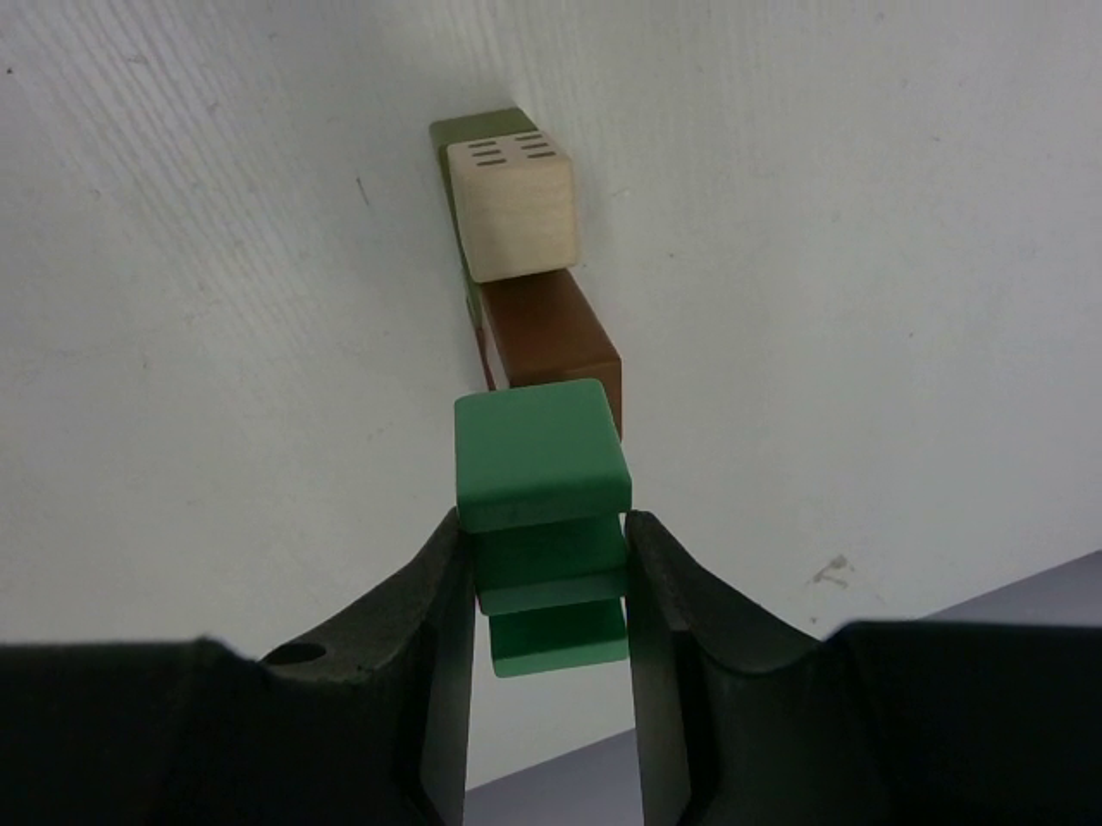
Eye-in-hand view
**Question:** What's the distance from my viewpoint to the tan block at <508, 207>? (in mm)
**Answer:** 166 millimetres.

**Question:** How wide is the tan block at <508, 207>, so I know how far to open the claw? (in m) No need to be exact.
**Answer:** 0.03 metres.

